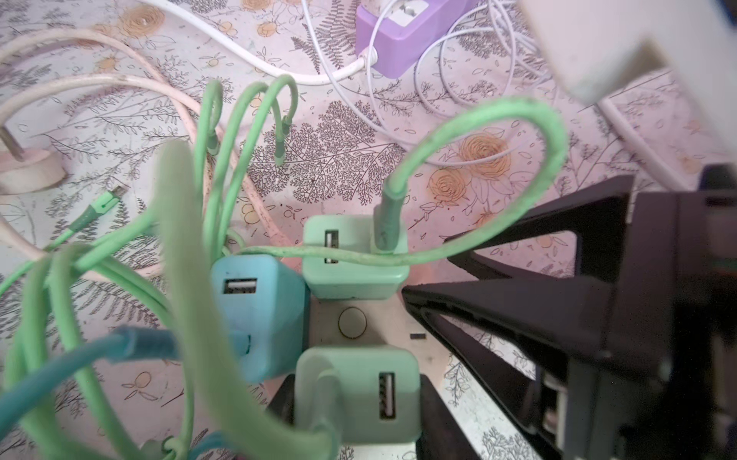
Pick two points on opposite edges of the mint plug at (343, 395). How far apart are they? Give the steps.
True size ≈ 3.9 cm
Edge pixels: (294, 395), (420, 395)
Size in the image = 420 - 294 = 126 px
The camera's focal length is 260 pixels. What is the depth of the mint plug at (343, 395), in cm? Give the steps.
Depth = focal length · true size / size in the image = 260 · 3.9 / 126 = 8.0 cm
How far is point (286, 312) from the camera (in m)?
0.107
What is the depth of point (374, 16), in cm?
19.6
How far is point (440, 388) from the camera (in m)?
0.148
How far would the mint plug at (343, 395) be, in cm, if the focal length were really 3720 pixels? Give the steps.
Depth = focal length · true size / size in the image = 3720 · 3.9 / 126 = 115.1 cm
